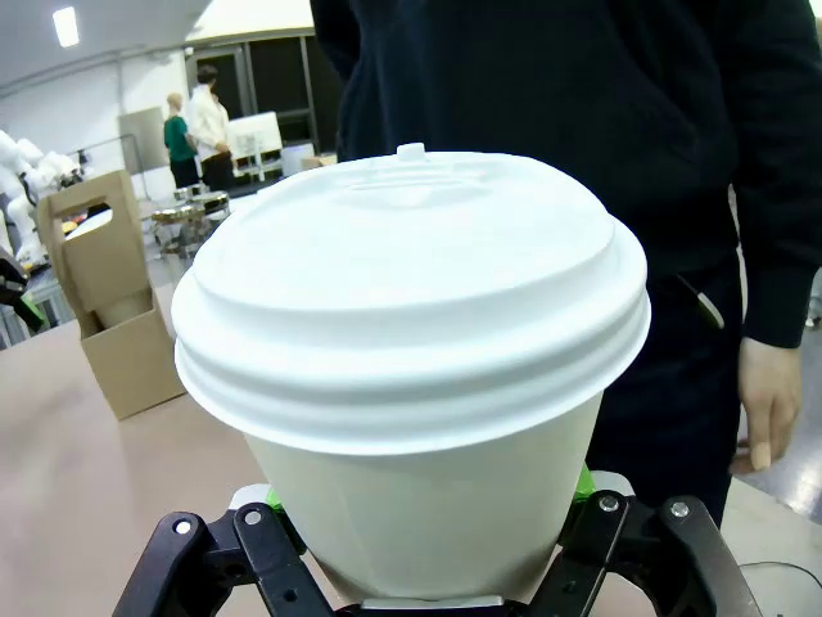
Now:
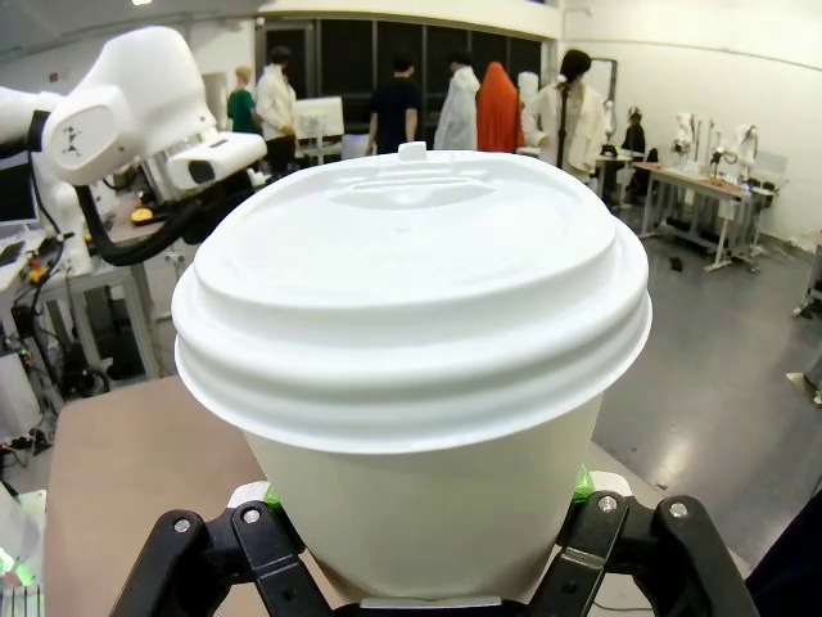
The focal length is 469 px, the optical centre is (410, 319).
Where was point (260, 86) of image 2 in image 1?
[190, 108]
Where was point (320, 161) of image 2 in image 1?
[262, 177]
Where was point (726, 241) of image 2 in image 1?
hidden
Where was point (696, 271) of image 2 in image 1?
hidden
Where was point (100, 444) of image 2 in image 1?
out of view
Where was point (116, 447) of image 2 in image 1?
out of view
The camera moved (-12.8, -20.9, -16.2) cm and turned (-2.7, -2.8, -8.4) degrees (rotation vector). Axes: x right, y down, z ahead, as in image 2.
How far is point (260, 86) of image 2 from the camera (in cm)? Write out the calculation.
In image 1: (190, 108)
Lens distortion: too large to triangulate
Depth ≈ 366.3 cm
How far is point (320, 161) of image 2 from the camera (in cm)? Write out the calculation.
In image 1: (262, 177)
Lens distortion: too large to triangulate
Depth ≈ 495.4 cm
